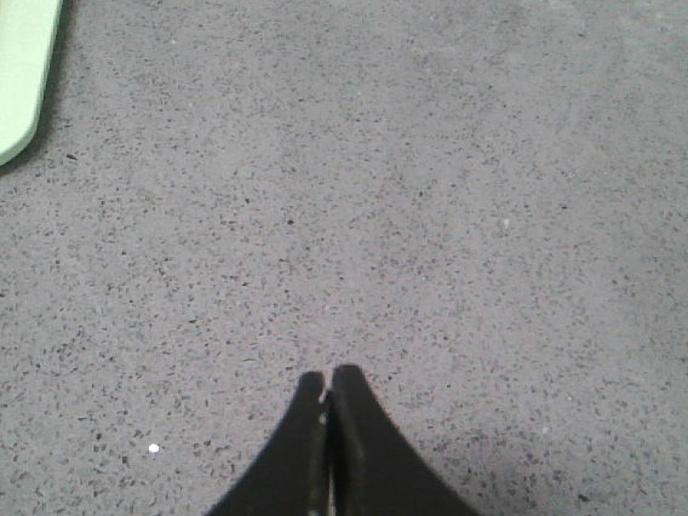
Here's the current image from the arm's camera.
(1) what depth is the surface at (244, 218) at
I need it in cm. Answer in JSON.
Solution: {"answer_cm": 30.4}
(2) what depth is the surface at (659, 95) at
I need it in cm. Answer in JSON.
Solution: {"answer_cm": 38.9}
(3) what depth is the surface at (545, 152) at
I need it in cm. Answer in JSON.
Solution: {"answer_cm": 35.0}
